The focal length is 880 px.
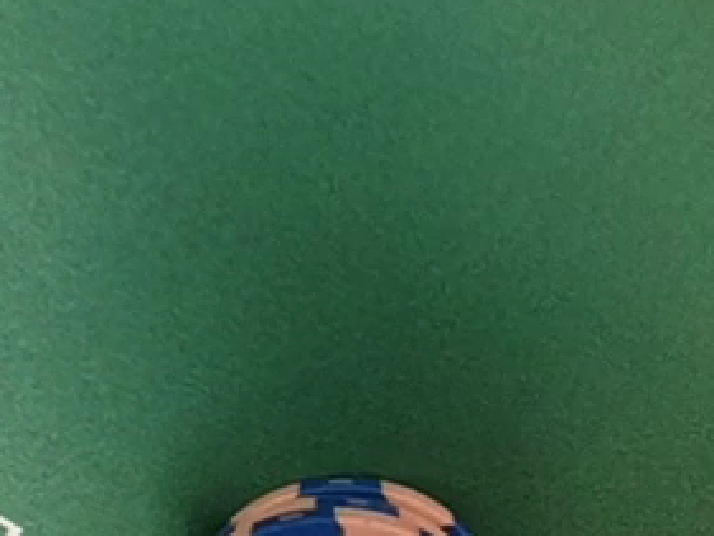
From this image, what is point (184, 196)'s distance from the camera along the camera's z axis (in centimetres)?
10.0

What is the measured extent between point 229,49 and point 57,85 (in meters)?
0.021

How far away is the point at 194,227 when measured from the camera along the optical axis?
0.100 meters

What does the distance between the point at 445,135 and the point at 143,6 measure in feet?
0.123

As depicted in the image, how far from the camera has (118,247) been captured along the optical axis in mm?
101

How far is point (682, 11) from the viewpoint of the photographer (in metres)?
0.096

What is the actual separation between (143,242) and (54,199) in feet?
0.039

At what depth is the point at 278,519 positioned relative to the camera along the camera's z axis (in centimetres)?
10.1

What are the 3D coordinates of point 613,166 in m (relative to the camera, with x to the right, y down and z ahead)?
(0.030, -0.012, 0.100)

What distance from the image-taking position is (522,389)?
0.107 m

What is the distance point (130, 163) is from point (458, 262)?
0.131 ft

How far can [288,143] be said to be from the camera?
98 millimetres

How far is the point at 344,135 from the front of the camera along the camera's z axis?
99 millimetres

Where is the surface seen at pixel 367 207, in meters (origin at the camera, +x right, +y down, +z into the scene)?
(0.001, -0.007, 0.101)

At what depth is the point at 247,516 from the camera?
0.346ft

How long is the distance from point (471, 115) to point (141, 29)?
3.9cm

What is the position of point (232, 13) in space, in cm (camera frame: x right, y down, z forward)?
(-1.4, -2.8, 9.5)

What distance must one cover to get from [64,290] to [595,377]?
0.217 ft
